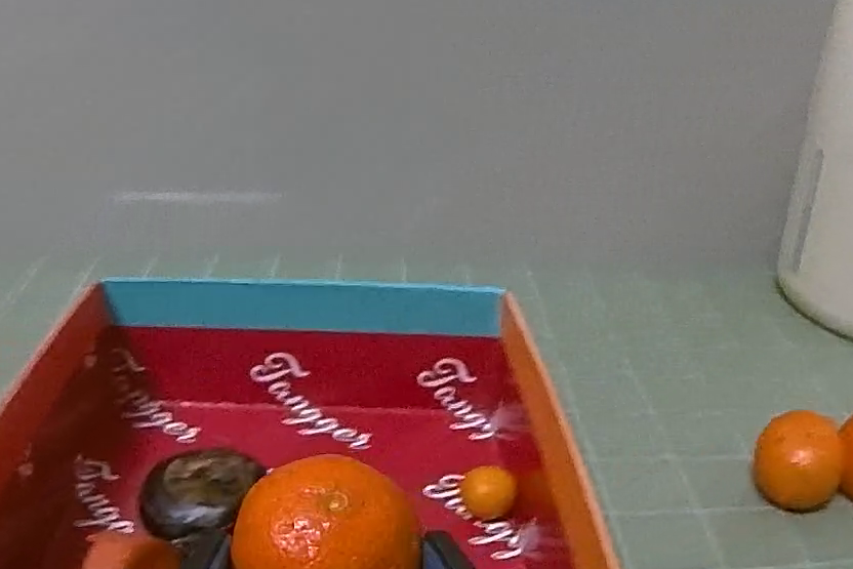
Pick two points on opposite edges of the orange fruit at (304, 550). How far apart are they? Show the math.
Actual size ≈ 3.4 cm
Endpoints: (231, 550), (419, 550)
Size in the image = 419 − 231 = 188 px
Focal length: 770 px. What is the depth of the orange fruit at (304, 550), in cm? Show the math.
Depth = focal length × actual size ÷ size in the image = 770 × 3.4 ÷ 188 = 13.9 cm
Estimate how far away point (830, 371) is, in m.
0.352
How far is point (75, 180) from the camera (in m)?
0.509
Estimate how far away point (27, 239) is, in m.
0.534
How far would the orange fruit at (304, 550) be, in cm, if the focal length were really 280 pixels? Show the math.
Depth = focal length × actual size ÷ size in the image = 280 × 3.4 ÷ 188 = 5.1 cm
